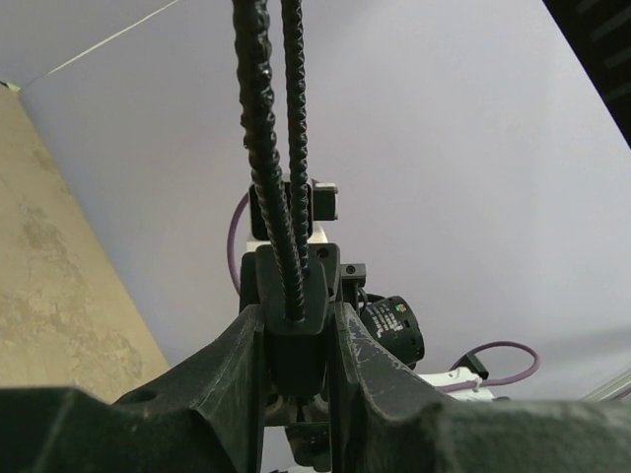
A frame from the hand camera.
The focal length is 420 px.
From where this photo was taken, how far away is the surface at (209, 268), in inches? Estimated at 30.6in.
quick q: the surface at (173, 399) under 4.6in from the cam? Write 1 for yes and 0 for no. 1
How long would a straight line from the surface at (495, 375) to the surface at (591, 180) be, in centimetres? Around 39.9cm, point to point.
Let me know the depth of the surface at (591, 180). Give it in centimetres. About 76.3cm from the camera.
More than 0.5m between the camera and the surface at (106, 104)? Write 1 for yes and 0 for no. 1
